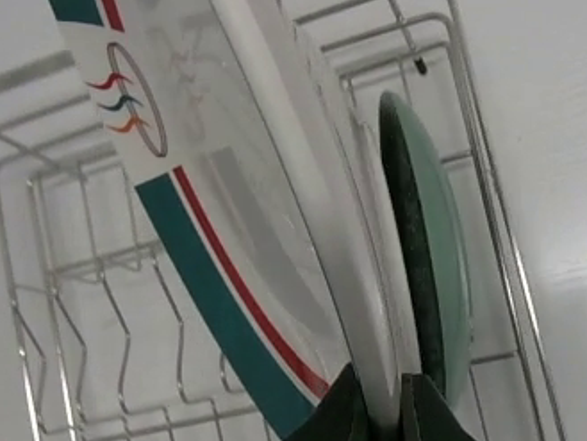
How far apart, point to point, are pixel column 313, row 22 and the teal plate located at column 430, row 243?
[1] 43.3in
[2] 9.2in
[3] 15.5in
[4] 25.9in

[2] 9.2in

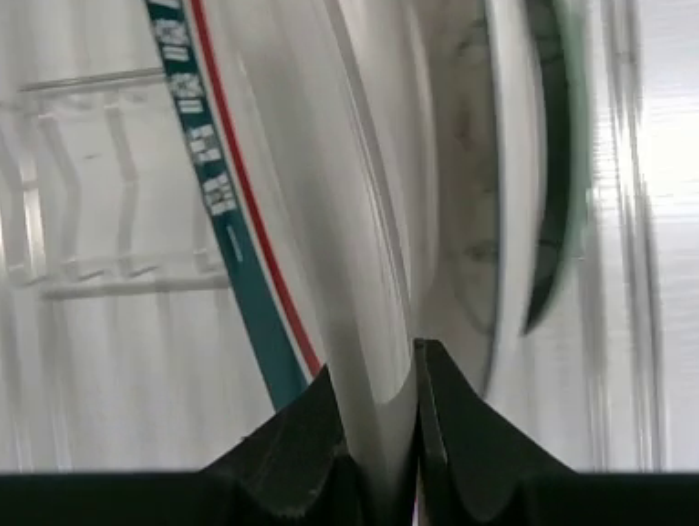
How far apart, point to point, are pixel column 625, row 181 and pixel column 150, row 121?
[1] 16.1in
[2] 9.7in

[2] 9.7in

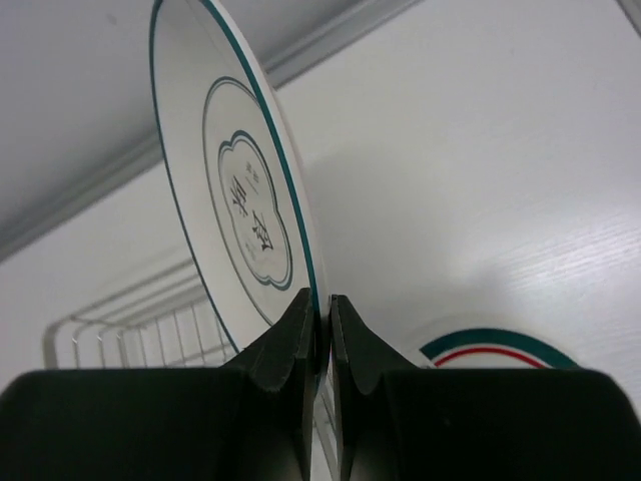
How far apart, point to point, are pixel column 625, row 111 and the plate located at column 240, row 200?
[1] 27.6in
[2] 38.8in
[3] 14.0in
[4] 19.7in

[3] 14.0in

